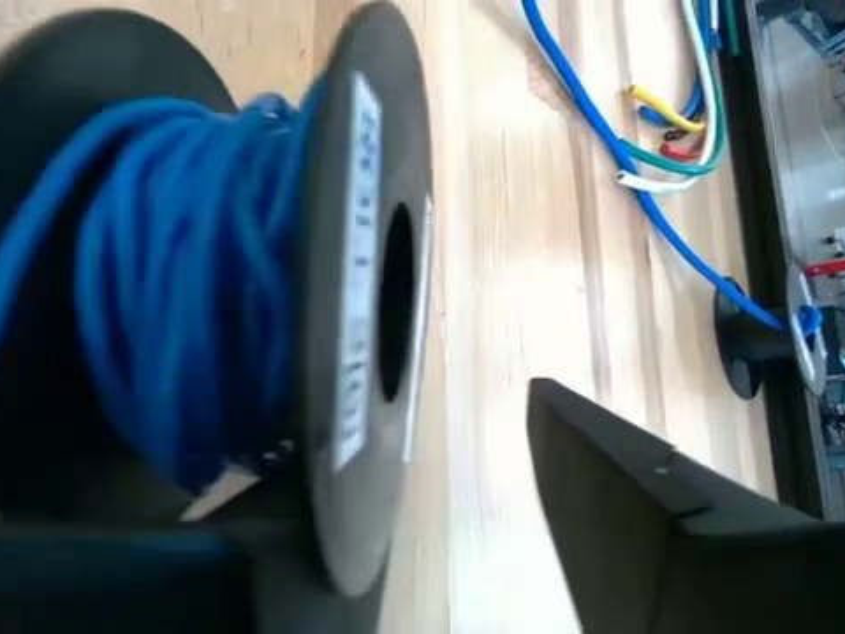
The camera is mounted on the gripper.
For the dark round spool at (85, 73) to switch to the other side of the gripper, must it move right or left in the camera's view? right
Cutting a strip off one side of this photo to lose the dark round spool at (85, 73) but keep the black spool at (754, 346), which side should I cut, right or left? left
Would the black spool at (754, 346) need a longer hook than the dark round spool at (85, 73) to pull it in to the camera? yes
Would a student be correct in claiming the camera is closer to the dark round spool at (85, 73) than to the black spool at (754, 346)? yes
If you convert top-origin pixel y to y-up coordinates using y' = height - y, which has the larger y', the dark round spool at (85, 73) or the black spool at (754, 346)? the dark round spool
